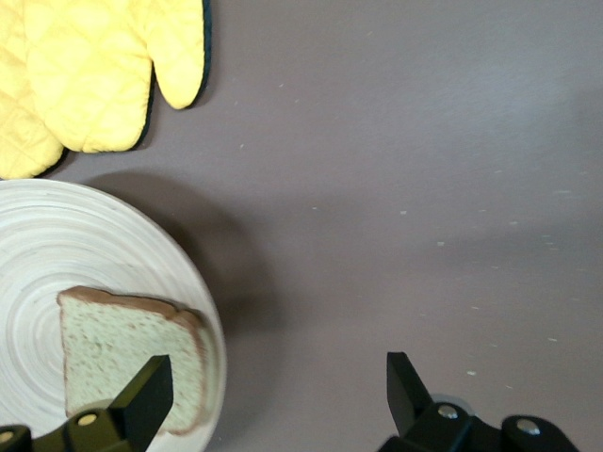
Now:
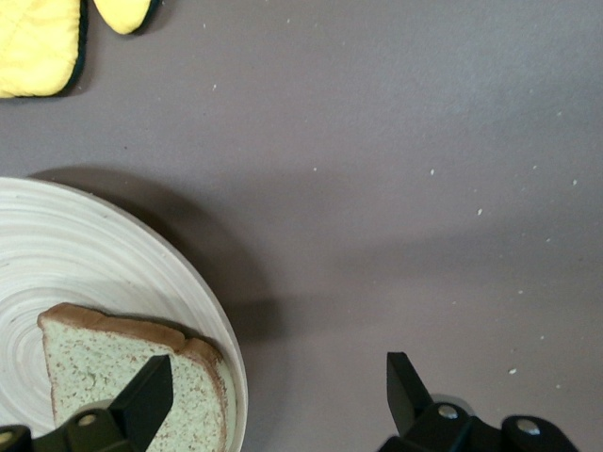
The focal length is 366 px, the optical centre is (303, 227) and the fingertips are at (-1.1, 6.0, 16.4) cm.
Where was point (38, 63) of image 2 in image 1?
[118, 129]
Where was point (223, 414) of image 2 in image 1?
[204, 372]
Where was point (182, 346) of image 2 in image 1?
[172, 314]
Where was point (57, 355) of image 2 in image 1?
[70, 327]
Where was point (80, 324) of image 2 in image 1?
[91, 299]
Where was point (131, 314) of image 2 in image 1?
[132, 293]
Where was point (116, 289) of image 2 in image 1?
[120, 272]
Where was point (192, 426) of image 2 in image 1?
[178, 383]
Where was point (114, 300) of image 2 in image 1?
[118, 282]
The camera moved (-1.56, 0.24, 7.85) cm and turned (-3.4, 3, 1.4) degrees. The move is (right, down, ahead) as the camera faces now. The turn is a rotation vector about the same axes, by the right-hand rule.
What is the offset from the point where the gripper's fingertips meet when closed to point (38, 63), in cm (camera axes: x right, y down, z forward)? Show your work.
Match in image 1: (118, 129)
Lens distortion: small
With the camera's turn undone = (118, 129) rotated by (3.4, -3, -1.4) degrees = (87, 107)
Disparity in x = 87 - 38 = 49 px
Pixels from centre = 87 - 303 = -216 px
Depth = (focal length × move right - pixels from centre × move ahead) / disparity = (366 × (-1.56) - (-216) × 7.85) / 49 = (-570.96 - (-1695.6)) / 49 = 1124.64 / 49 = 23.0 cm
Right of the camera ≈ -16.9 cm
Down from the camera ≈ -10.5 cm
From the fingertips = (right, down, depth) - fingertips = (-16.9, -10.5, 23.0) - (-1.1, 6.0, 16.4) = (-15.8, -16.5, 6.6) cm
Between the fingers? no
